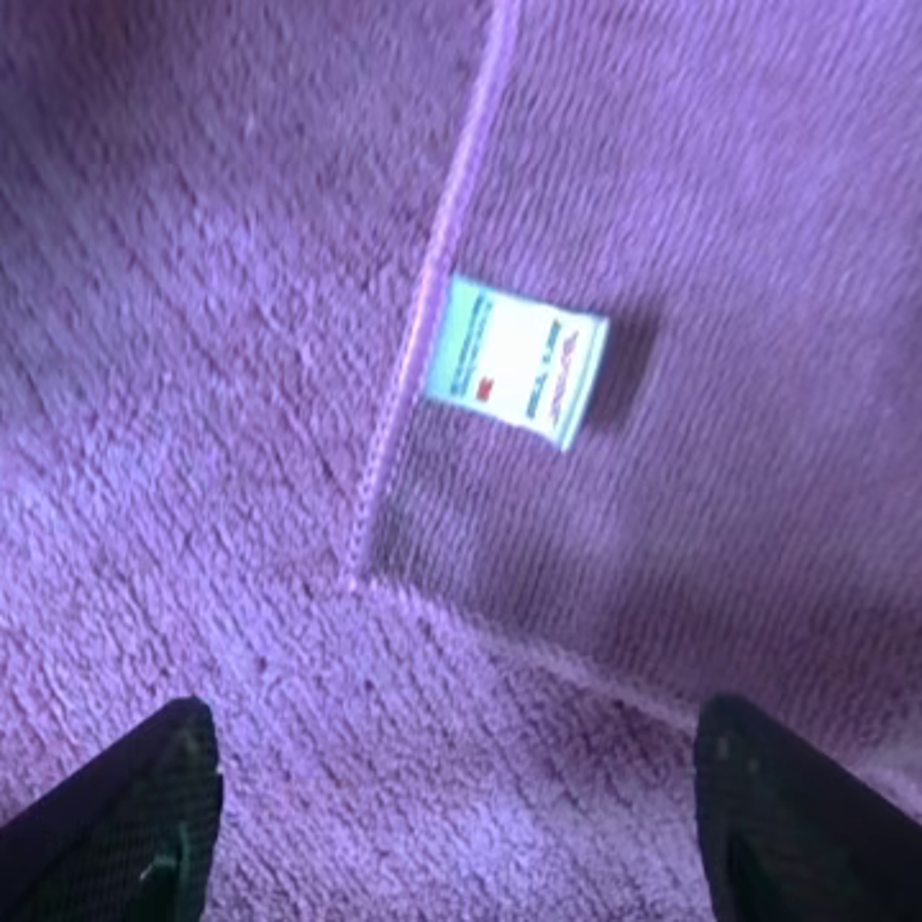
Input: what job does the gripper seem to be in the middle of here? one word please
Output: folding
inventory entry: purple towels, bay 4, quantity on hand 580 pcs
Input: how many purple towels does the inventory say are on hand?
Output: the inventory lists 580 pcs on hand.
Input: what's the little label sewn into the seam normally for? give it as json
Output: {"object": "label", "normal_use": "showing brand or care information"}
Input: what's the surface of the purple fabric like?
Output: it has a fuzzy, ribbed texture with lots of fine lines running across it.
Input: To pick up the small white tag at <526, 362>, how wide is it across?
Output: Something like 2.9 cm.
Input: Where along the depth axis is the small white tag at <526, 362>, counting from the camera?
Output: Approximately 14.9 cm.
